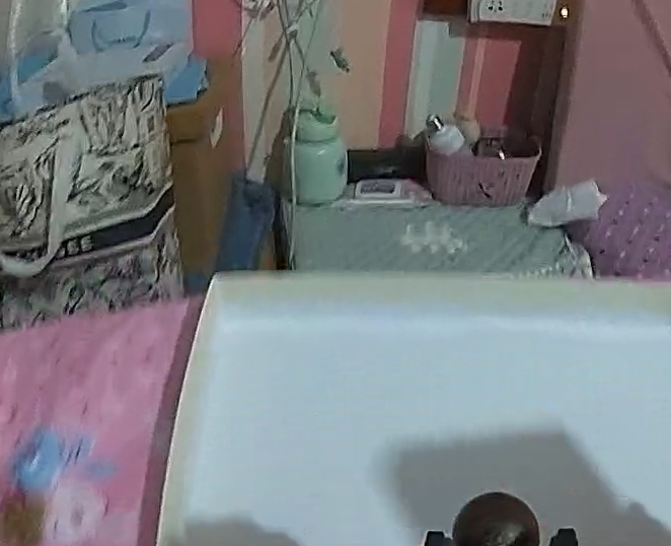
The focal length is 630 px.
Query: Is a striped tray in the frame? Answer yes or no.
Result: No
Query: Where in the image can you see a white tray?
Result: [439, 330]
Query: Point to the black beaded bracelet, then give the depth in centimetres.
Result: No black beaded bracelet visible
